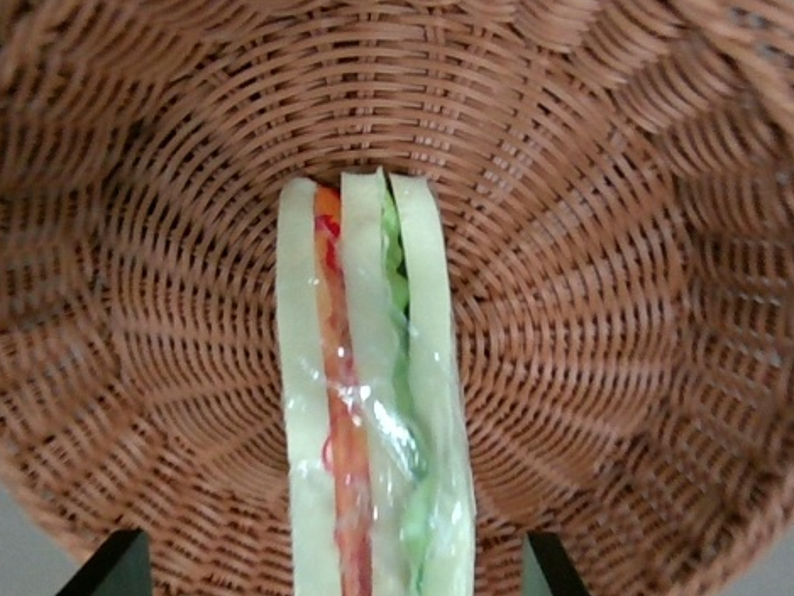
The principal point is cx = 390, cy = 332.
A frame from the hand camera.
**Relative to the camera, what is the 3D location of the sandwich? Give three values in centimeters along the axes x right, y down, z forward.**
(-0.3, 3.9, 17.6)

